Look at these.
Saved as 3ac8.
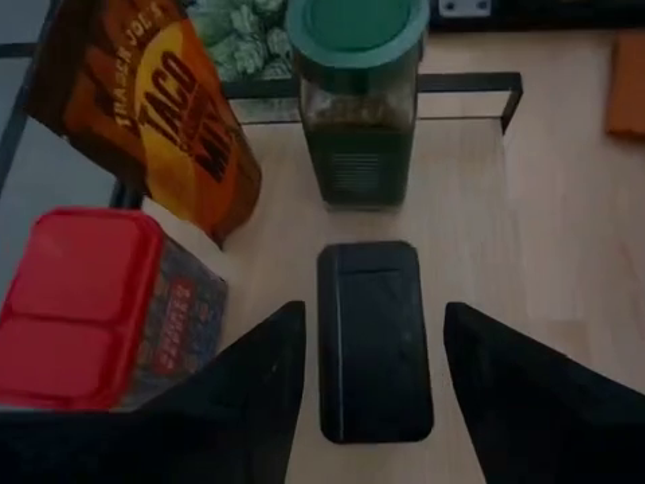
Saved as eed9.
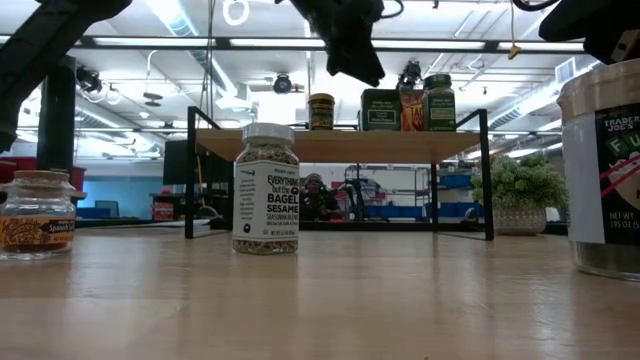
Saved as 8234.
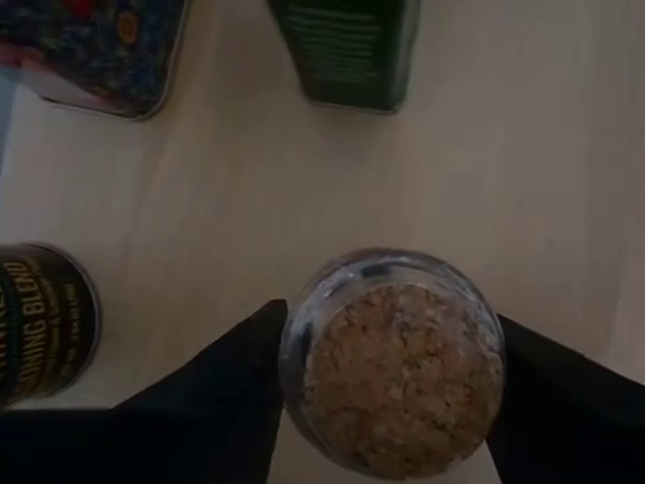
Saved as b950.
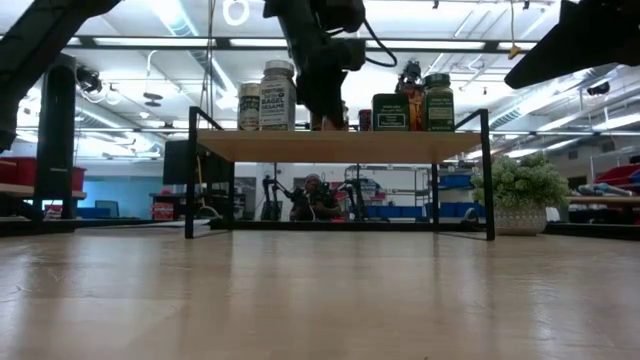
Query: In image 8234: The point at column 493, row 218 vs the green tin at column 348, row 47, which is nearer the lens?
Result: the green tin at column 348, row 47
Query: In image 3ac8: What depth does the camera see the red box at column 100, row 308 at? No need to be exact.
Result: 13 centimeters
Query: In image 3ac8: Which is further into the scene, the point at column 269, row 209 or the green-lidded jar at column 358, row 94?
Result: the point at column 269, row 209
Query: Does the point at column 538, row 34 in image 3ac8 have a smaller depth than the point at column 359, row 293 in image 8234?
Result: no
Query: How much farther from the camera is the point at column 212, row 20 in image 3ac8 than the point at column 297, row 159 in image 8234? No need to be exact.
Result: 19 centimeters
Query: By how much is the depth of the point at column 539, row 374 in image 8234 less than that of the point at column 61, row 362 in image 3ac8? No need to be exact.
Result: 5 centimeters
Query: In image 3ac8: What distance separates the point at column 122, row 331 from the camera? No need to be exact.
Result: 13 centimeters
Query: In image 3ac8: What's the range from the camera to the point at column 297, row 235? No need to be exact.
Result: 21 centimeters
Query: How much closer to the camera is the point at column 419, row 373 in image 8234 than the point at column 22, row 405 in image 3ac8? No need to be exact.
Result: 5 centimeters
